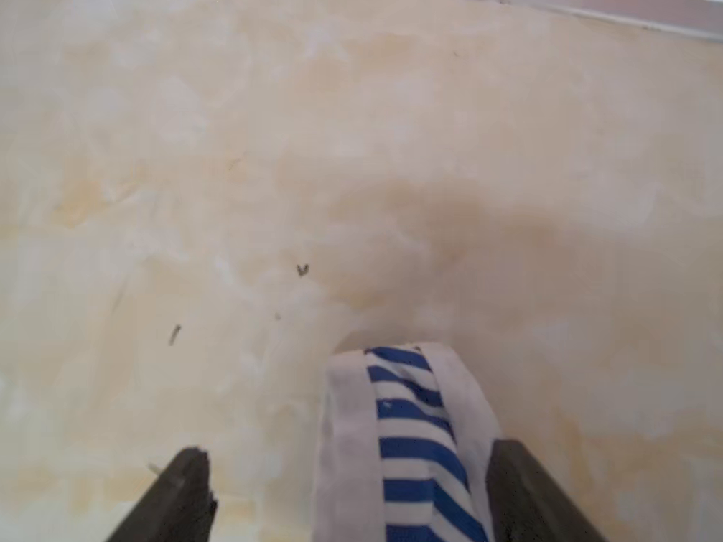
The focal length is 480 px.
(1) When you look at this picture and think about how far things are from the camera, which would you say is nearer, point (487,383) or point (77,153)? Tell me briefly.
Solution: Point (487,383) is closer to the camera.
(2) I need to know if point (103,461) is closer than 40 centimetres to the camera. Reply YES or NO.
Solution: YES.
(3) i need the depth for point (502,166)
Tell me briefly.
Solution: It's 18.4 centimetres away.
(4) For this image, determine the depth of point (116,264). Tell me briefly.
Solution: Close to 17.7 centimetres.
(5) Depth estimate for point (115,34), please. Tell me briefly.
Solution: Around 21.6 centimetres.
